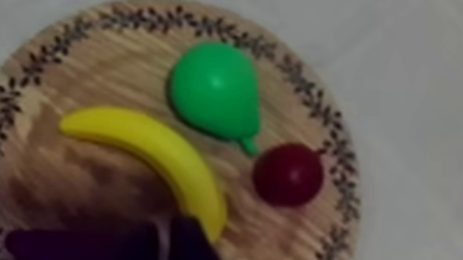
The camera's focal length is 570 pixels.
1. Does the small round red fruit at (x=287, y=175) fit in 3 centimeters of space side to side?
Nope
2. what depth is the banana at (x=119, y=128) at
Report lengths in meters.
0.404 meters
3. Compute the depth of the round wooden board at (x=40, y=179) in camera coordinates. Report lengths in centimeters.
40.9 centimeters
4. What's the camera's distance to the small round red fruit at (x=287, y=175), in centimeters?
40.0 centimeters
